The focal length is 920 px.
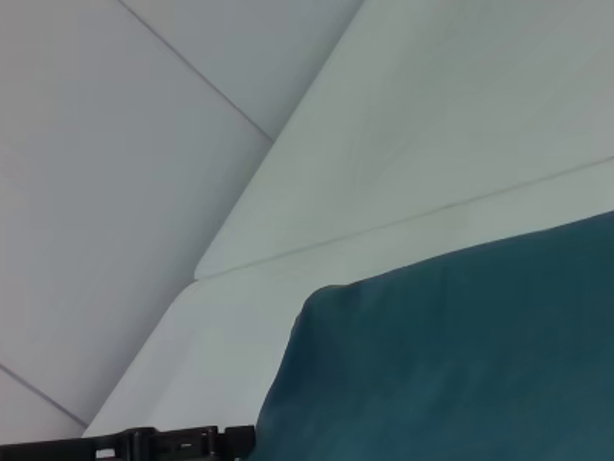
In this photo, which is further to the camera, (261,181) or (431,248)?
(261,181)

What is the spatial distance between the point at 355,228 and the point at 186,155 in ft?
1.204

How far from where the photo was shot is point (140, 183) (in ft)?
3.361

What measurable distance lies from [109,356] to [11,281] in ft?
0.425

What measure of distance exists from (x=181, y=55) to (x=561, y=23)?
493 mm

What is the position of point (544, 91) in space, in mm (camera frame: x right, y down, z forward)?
(168, -99, 653)

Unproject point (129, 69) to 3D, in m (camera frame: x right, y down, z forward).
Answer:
(-0.196, -0.178, 1.026)

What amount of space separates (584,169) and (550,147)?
0.052 meters

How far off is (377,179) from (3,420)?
1.467ft

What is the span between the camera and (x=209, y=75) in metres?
1.081

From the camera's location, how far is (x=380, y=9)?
115.8 cm

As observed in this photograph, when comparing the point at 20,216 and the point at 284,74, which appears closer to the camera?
the point at 20,216

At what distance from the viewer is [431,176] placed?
2.299 feet

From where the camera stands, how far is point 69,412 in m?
0.966

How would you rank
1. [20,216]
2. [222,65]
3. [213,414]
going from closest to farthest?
[213,414], [20,216], [222,65]

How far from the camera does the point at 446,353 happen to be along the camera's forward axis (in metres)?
0.515

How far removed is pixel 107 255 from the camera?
0.998 meters

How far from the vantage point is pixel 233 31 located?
1104 mm

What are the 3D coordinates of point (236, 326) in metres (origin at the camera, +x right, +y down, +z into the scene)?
(-0.061, 0.084, 0.808)

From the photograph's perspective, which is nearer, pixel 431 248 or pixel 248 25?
pixel 431 248

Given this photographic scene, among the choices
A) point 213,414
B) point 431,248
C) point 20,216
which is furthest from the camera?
point 20,216

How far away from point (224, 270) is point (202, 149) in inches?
7.40

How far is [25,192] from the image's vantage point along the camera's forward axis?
37.62 inches
